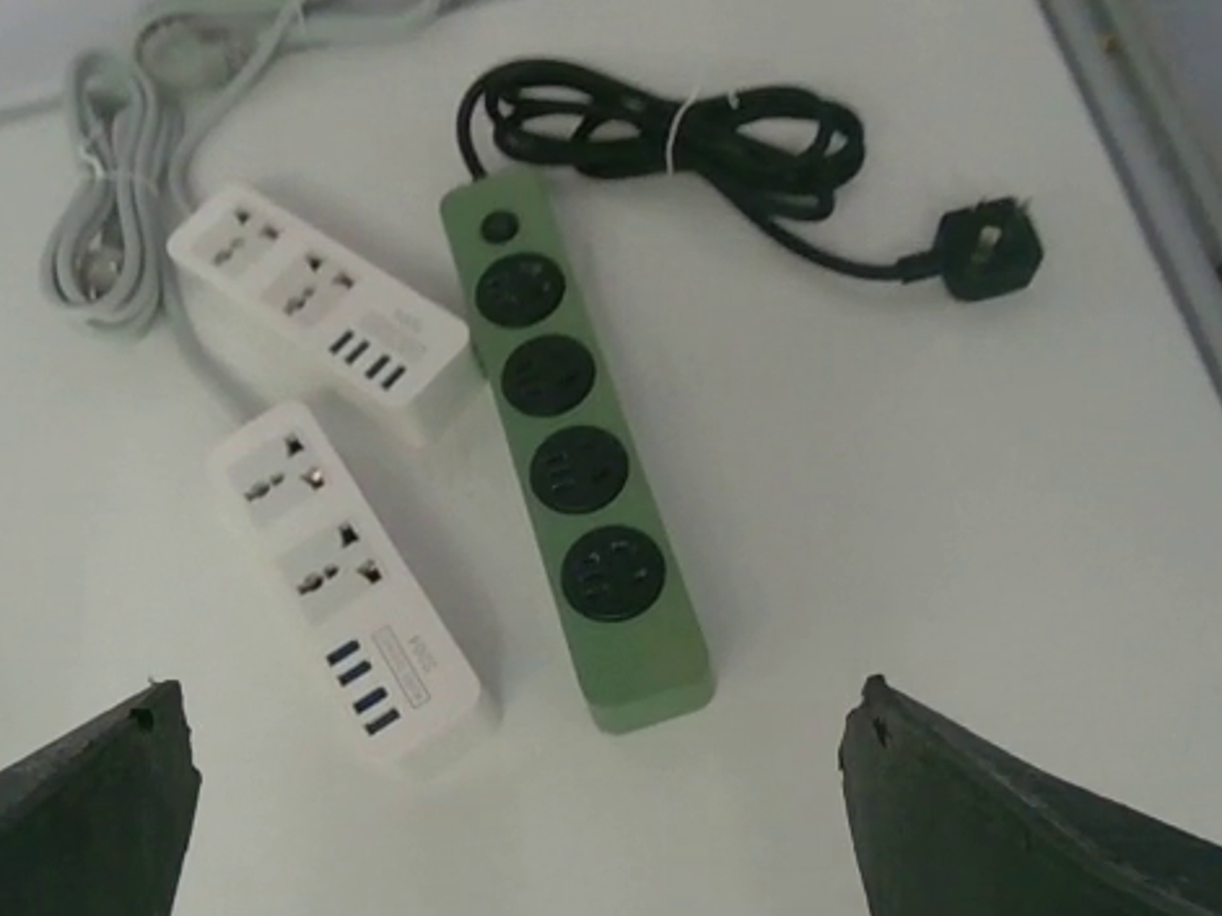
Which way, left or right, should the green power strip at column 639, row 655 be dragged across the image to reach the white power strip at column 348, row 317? left
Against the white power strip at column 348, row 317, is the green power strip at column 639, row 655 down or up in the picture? down
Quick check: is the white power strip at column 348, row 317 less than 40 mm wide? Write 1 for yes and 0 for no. 0
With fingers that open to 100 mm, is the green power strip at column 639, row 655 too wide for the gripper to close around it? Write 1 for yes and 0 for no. 0
